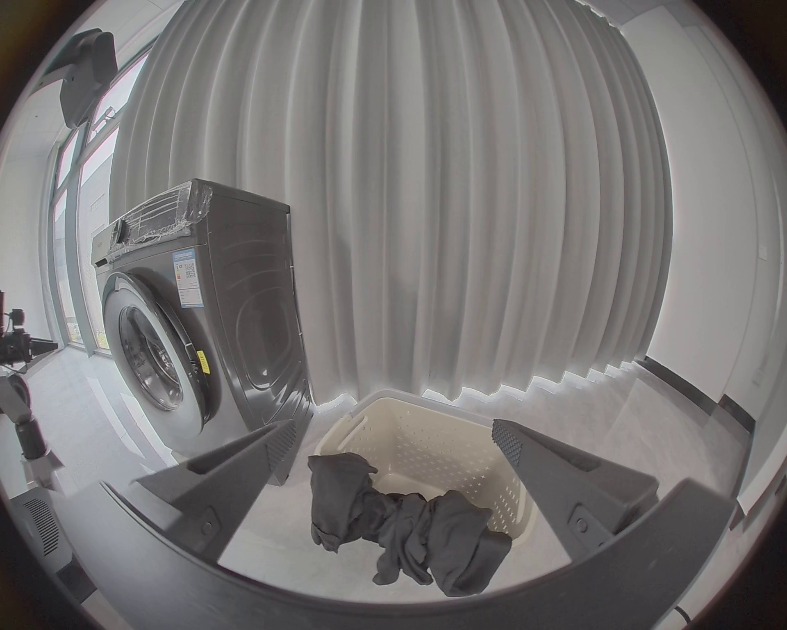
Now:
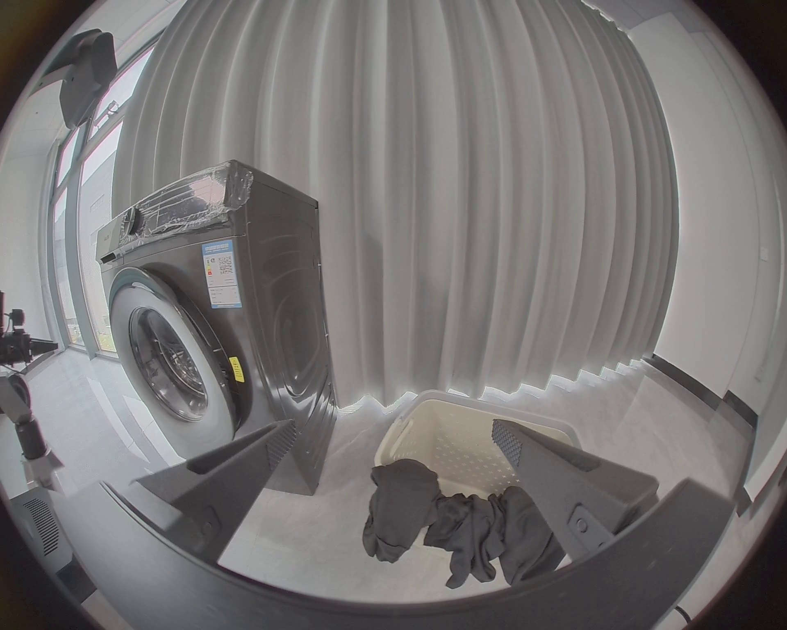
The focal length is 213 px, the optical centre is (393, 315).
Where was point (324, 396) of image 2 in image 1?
[297, 392]
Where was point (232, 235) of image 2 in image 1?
[195, 244]
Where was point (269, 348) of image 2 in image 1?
[231, 343]
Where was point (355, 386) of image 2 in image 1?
[332, 384]
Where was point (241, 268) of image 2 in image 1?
[203, 273]
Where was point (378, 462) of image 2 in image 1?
[317, 452]
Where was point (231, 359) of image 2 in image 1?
[198, 353]
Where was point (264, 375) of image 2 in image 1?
[226, 366]
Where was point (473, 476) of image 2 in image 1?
[435, 477]
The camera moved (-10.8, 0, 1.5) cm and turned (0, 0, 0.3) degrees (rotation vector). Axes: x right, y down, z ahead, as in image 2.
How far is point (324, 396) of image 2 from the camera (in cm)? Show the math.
In image 1: (297, 392)
Lens distortion: too large to triangulate
Estimated depth ≈ 68.7 cm
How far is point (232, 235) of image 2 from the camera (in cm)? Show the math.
In image 1: (195, 244)
Lens distortion: too large to triangulate
Estimated depth ≈ 26.8 cm
